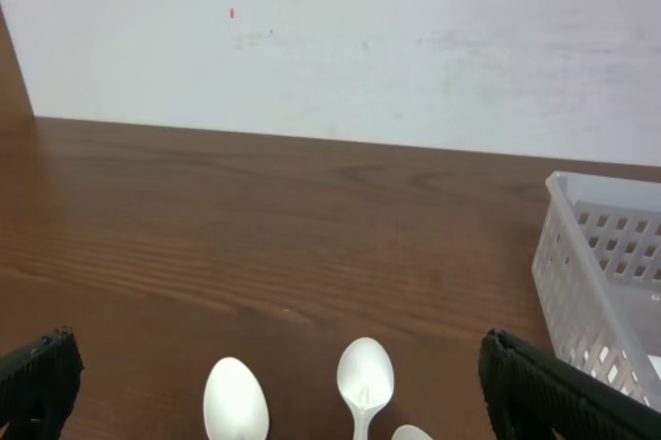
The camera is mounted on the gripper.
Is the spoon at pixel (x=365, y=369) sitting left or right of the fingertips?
right
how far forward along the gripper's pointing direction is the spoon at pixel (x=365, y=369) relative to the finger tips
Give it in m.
Approx. 0.135 meters.
